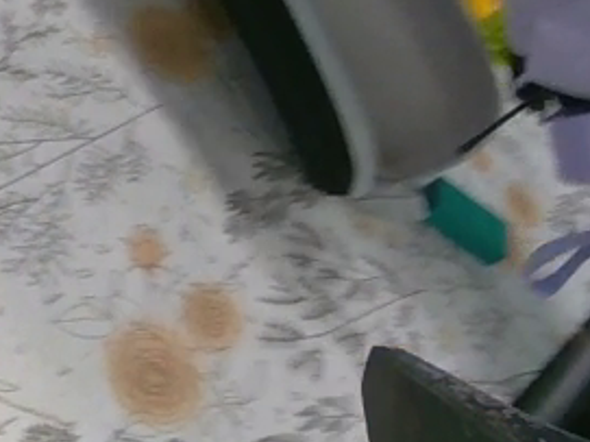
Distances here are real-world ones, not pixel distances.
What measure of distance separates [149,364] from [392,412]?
226 mm

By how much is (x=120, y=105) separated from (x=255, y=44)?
0.248 feet

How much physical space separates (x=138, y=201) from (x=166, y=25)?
0.358 feet

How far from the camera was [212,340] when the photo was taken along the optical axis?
0.379m

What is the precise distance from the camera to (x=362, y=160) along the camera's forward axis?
413mm

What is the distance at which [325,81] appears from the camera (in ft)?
1.324

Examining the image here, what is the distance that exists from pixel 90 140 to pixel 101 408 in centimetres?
11.7

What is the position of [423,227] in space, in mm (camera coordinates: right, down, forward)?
(63, 4, 509)

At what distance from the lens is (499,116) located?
1.596 feet

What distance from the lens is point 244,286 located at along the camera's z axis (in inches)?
15.94

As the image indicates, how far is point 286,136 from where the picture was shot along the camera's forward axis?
47.0 cm

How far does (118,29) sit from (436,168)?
17.3cm

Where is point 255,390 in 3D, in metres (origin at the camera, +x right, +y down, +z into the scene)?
(-0.017, 0.069, 0.381)

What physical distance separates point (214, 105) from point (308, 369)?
0.432ft

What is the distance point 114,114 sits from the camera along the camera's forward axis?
1.319ft

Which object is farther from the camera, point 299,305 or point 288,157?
point 288,157

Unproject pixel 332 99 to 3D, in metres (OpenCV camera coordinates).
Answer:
(0.013, -0.051, 0.404)

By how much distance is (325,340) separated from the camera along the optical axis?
421 mm

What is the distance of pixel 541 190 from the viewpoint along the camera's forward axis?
60.2 cm
